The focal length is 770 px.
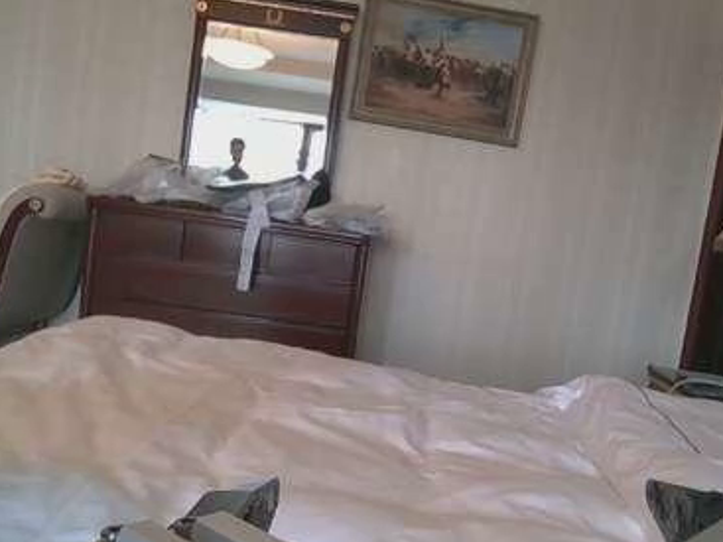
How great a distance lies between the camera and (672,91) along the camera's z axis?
11.853 feet

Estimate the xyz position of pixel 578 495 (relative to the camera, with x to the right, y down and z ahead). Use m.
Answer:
(0.282, 0.292, 0.967)

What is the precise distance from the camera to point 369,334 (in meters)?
3.75

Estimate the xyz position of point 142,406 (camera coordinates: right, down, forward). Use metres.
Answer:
(-0.317, 0.200, 1.144)

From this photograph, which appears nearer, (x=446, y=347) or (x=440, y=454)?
(x=440, y=454)

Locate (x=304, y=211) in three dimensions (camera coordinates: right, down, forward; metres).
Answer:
(-0.240, -0.252, 3.379)

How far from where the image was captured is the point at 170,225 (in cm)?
327.7

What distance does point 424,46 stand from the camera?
143.70 inches

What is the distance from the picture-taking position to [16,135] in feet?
12.39

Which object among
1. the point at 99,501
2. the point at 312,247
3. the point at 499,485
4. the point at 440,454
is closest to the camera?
the point at 99,501

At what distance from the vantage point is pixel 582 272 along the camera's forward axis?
368.4 centimetres

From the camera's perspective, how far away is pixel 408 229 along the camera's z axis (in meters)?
3.72

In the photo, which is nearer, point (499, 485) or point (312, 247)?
point (499, 485)

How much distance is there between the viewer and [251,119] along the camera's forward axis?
3682 millimetres

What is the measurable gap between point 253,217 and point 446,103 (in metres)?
1.11

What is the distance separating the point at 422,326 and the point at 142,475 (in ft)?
9.57

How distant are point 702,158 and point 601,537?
3.21 metres

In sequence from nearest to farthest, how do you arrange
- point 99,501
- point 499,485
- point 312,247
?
1. point 99,501
2. point 499,485
3. point 312,247

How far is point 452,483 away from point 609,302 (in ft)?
9.57

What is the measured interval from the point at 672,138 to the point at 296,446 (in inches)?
123.44

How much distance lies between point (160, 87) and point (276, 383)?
261.1 cm

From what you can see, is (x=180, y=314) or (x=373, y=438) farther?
(x=180, y=314)

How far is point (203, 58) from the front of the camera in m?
3.68
